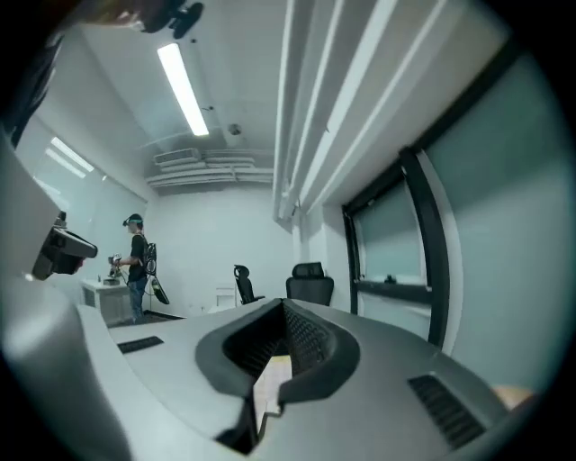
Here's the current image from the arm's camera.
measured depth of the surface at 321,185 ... 59.1 inches
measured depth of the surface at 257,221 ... 99.6 inches
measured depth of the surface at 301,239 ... 79.9 inches
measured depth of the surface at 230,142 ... 82.1 inches
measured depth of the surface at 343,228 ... 58.8 inches
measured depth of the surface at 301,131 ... 78.2 inches
